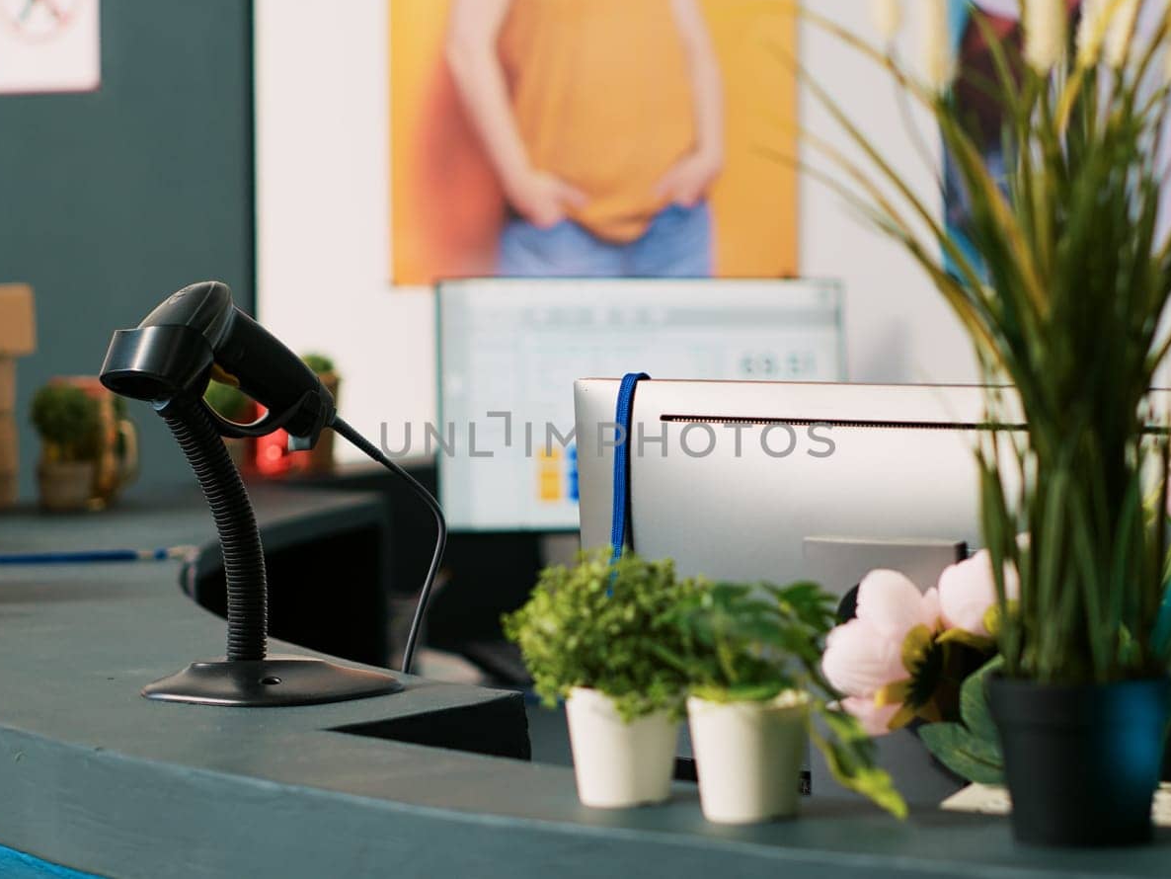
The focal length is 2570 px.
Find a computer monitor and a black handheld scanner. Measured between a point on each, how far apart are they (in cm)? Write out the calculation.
Computer monitor: at (802, 465), depth ≈ 162.7 cm
Black handheld scanner: at (222, 356), depth ≈ 167.4 cm
Gap across the image ≈ 38.1 cm
Depth gap = 167.4 − 162.7 = 4.7 cm
Total distance = √(gap across the image² + depth gap²) = √(38.1² + 4.7²) = 38.4 cm
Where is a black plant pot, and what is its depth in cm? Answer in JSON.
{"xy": [1082, 759], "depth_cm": 126.0}
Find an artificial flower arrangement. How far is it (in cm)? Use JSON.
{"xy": [968, 615], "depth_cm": 142.3}
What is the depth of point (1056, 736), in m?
1.260
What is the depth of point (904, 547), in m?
1.567
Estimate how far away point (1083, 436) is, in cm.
125.6
